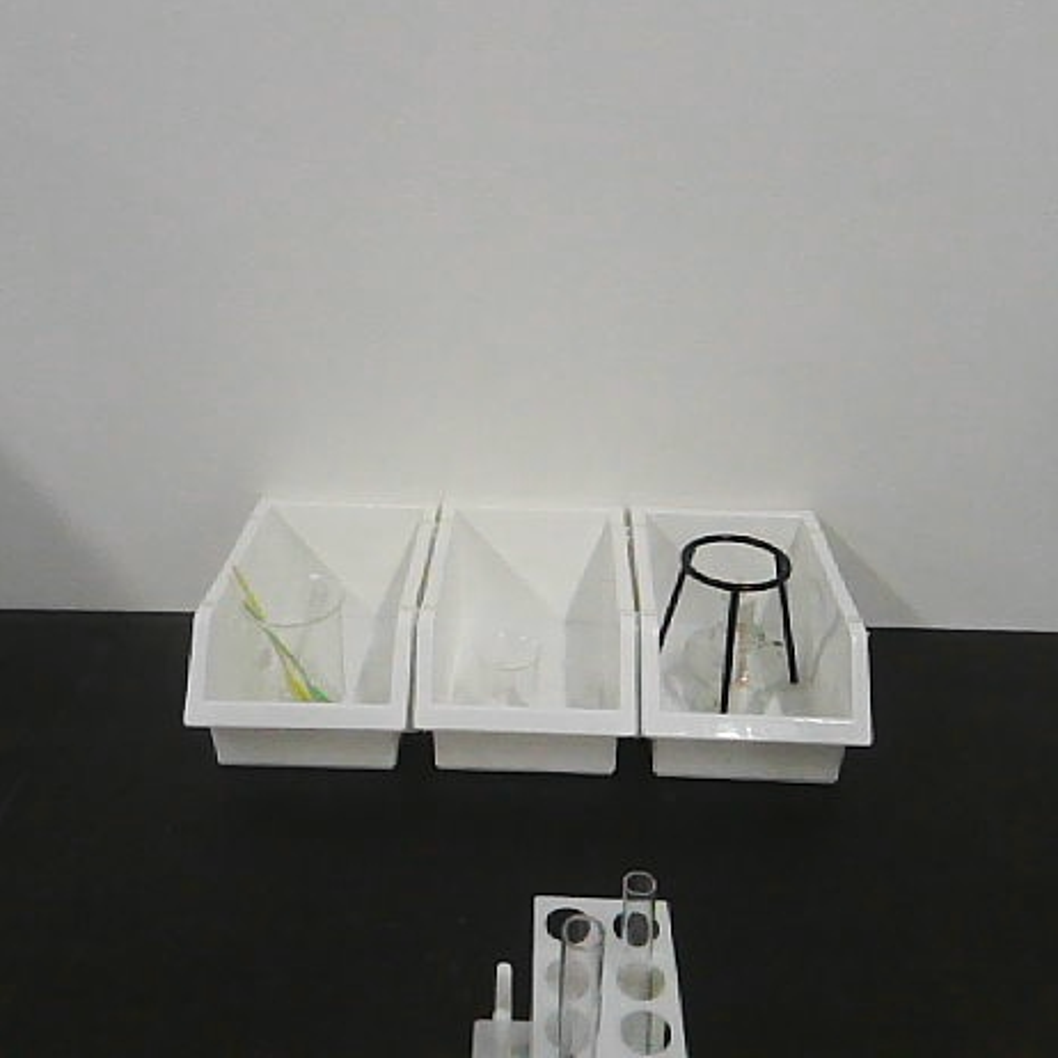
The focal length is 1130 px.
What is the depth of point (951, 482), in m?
0.940
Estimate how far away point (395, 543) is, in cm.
96.3
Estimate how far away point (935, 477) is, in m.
0.939
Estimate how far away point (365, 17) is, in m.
0.808
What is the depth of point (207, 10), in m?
0.814
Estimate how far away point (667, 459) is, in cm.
93.7
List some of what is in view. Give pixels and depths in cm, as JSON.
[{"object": "small clear glass beaker", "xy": [509, 660], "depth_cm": 92.8}, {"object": "clear glass flask", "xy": [759, 683], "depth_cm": 88.8}, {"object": "black metal tripod stand", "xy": [763, 580], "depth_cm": 95.2}]
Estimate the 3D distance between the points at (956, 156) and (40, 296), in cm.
72.0
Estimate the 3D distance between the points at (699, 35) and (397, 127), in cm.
22.9
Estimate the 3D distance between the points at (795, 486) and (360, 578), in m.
0.379
